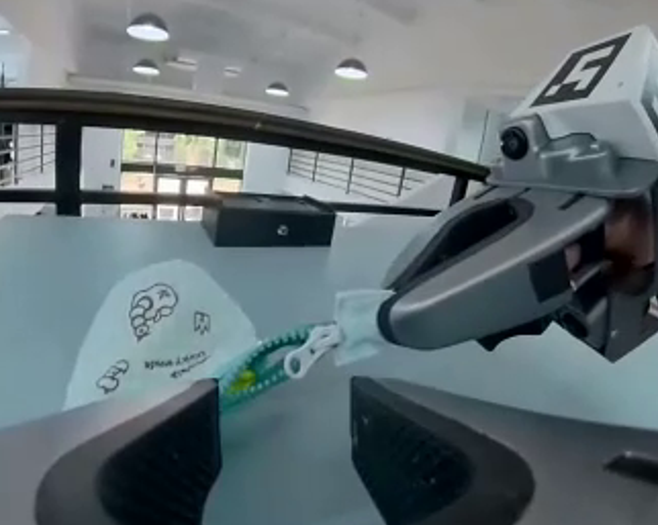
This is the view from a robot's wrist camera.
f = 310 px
In camera coordinates, the spot at <285, 209> has a depth of fifty-eight centimetres.
The distance separating the spot at <297, 111> and the spot at <336, 213> is roughly six hundred ninety-four centimetres.
The segment joining the spot at <213, 458> and the spot at <115, 223> has a length of fifty-eight centimetres.
Of the two, the spot at <297, 111> and the spot at <115, 223>, the farther is the spot at <297, 111>.
Along the camera's viewing axis, the spot at <336, 213> is sixty-four centimetres out.
The spot at <39, 109> is at a depth of forty-two centimetres.
